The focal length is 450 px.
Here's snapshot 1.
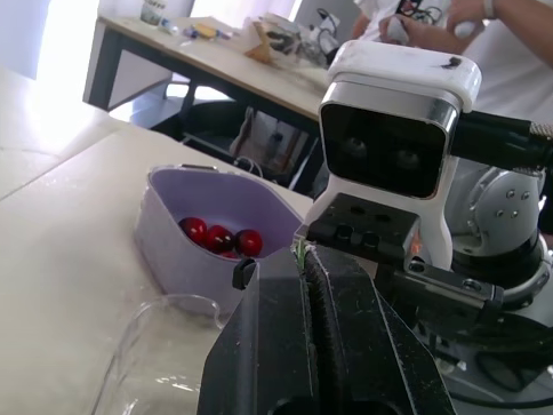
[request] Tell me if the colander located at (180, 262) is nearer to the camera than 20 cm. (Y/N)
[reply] N
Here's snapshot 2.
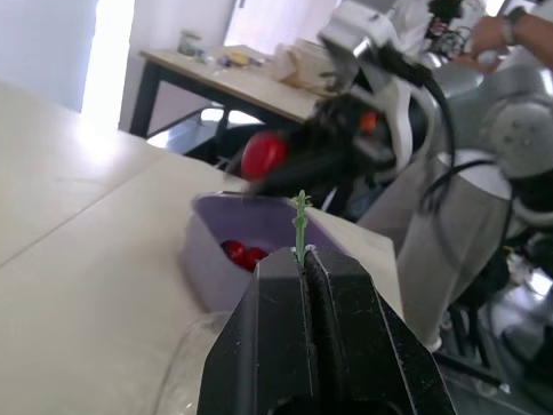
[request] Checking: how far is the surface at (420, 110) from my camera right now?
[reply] About 31.9 cm from the camera.
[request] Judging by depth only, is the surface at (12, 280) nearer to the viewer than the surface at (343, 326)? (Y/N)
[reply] N
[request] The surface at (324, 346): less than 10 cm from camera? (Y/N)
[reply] Y
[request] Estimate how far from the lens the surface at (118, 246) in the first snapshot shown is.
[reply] It's 42.2 cm away.
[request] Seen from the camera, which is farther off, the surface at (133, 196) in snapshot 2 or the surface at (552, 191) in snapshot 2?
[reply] The surface at (133, 196) in snapshot 2.
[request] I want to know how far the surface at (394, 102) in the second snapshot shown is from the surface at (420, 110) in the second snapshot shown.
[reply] 3.1 cm
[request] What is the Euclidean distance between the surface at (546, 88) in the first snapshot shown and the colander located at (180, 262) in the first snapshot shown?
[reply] Best guess: 91.0 cm.
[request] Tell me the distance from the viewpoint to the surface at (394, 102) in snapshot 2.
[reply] Roughly 29.8 cm from the viewpoint.
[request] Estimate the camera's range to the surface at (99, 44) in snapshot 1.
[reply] It's 128.0 cm away.
